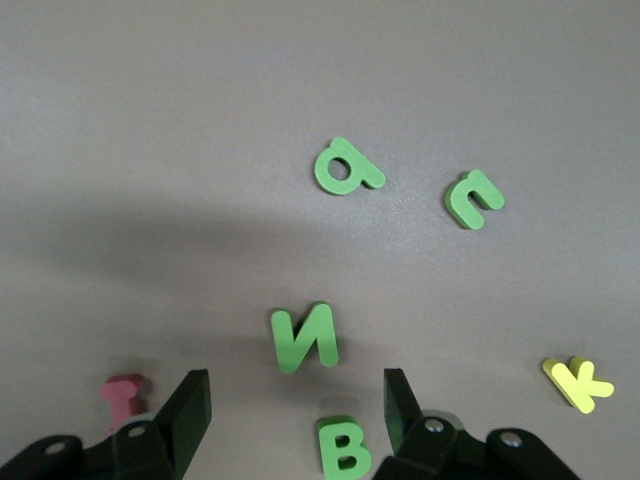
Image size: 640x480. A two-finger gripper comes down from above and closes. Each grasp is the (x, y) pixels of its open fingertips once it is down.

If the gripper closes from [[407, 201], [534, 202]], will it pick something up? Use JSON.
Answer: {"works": true}

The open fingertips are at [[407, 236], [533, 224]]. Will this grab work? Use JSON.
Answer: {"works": false, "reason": "slips"}

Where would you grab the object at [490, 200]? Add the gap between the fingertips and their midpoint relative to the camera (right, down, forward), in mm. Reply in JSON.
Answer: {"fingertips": [[438, 166], [499, 232]], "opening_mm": 47, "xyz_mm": [75, -21, 196]}

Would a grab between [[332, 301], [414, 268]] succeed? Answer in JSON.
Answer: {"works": false, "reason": "misses"}

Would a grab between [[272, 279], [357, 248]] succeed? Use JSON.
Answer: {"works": false, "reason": "misses"}

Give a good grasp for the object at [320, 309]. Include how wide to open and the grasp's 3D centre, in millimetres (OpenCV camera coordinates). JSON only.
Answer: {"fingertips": [[252, 344], [355, 326]], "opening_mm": 52, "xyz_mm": [-9, 47, 192]}

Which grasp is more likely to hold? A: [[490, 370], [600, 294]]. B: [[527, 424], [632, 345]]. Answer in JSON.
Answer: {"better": "B", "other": "misses"}

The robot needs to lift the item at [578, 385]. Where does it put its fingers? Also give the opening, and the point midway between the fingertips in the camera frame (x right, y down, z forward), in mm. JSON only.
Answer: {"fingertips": [[542, 404], [602, 349]], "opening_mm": 44, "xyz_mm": [135, 73, 206]}

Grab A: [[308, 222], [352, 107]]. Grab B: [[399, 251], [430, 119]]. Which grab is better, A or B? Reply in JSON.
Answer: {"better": "A", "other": "misses"}

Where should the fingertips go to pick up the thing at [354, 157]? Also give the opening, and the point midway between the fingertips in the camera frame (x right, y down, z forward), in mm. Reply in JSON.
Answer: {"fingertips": [[328, 236], [357, 100]], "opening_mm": 68, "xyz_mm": [10, -36, 189]}

